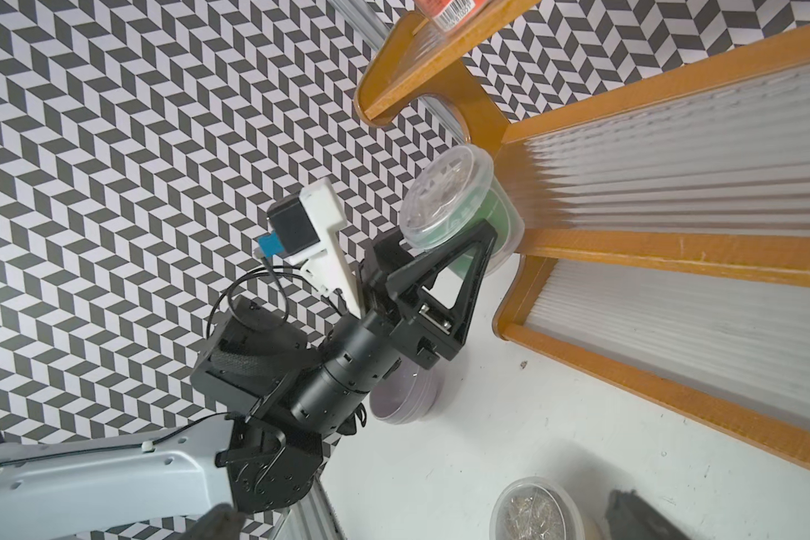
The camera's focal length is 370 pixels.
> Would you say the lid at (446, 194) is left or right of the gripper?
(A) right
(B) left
(A)
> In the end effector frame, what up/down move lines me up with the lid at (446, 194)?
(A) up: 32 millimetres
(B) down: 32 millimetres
(A)
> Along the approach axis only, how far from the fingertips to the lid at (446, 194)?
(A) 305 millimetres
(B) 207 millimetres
(B)
